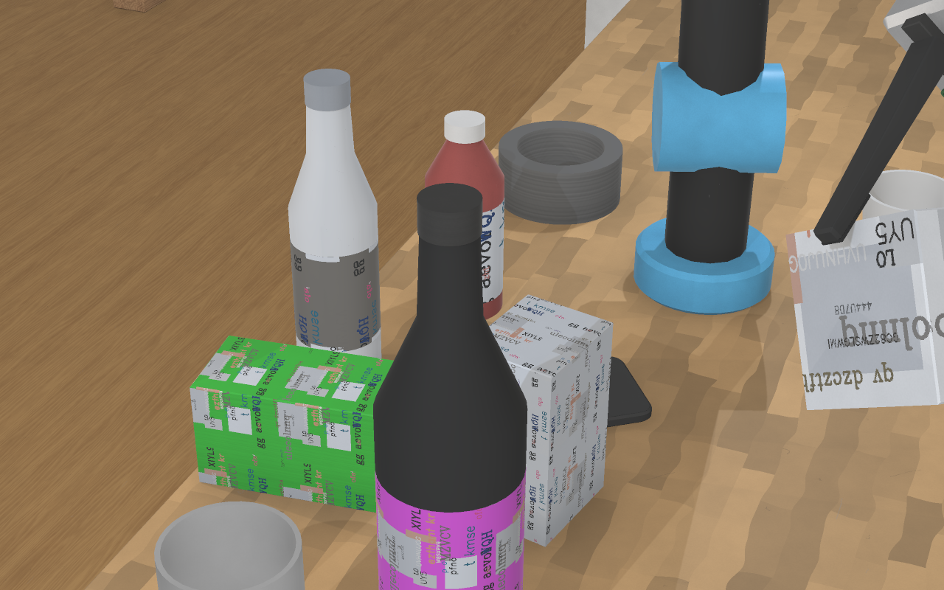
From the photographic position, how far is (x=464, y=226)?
2.312 feet

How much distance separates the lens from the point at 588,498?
100.1 cm

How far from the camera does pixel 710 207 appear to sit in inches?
46.38

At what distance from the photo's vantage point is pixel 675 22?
1.741 m

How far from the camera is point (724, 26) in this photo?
3.662 ft

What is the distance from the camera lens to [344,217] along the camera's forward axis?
103.3 cm

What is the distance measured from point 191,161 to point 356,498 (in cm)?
230.2

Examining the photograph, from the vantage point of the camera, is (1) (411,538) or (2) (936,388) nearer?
(2) (936,388)

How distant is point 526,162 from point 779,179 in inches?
9.59

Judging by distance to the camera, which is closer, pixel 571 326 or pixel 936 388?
pixel 936 388

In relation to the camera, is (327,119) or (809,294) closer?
(809,294)

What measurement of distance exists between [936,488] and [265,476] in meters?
0.435

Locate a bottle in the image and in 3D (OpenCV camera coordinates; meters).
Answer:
(450, 423), at (-0.010, 0.060, 0.736)

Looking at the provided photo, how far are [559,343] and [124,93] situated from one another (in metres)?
2.743

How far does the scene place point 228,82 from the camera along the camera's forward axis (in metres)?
3.559

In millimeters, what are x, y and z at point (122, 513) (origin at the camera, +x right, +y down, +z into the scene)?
(-496, 310, 2221)

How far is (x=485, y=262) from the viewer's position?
117.0cm

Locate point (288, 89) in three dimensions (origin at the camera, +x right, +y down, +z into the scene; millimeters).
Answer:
(-412, -462, 3525)
